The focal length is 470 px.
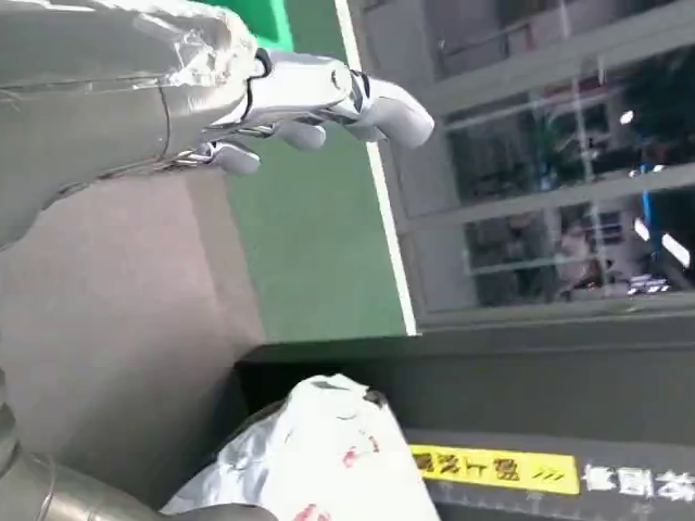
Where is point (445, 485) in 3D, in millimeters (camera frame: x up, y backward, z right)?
(-131, -273, 57)

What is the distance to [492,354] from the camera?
24.4 centimetres

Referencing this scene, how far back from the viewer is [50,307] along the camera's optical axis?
0.214m

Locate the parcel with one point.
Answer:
(327, 456)

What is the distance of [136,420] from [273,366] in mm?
93

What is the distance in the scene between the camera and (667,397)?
214 mm

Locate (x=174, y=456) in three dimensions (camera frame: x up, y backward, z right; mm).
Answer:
(-118, -271, -104)

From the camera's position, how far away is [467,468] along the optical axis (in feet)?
0.866

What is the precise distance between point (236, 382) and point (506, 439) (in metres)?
0.181

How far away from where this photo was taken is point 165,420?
269 millimetres

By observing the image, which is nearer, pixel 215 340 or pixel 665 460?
pixel 665 460

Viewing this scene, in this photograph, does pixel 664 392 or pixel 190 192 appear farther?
pixel 190 192

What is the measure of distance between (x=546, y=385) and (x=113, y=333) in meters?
0.227

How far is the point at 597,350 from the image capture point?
22.2 centimetres

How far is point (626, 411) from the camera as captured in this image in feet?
0.730

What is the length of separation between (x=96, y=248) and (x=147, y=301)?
44mm

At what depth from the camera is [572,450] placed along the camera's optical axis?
23.7 cm
